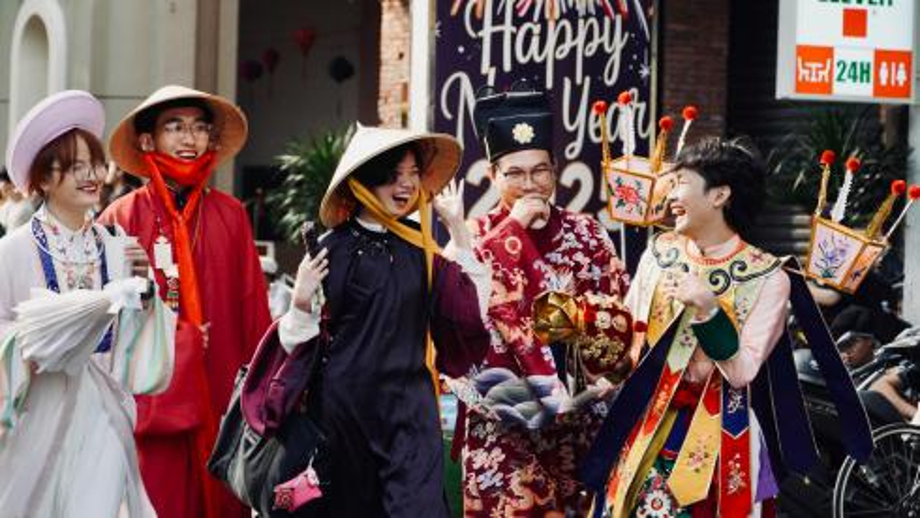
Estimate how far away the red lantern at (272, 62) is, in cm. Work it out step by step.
Endpoints: (271, 47), (271, 74)
Physical size ≈ 35.8 cm
Size in the image = 74 - 47 = 27 px
Focal length ≈ 1870 px
Distance from the camera = focal length * physical size / size in the image = 1870 * 35.8 / 27 = 2479.5 cm
